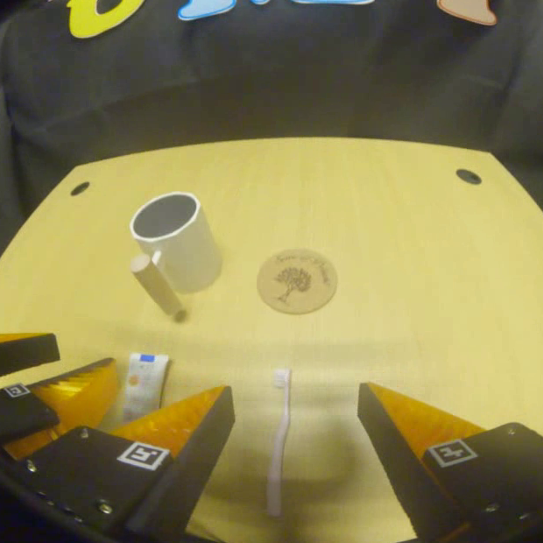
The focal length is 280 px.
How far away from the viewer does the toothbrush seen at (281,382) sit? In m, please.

0.247

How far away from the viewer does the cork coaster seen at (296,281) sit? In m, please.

0.330

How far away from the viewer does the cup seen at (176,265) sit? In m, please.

0.278

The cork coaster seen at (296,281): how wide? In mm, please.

94

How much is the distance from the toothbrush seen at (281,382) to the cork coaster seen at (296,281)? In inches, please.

5.3

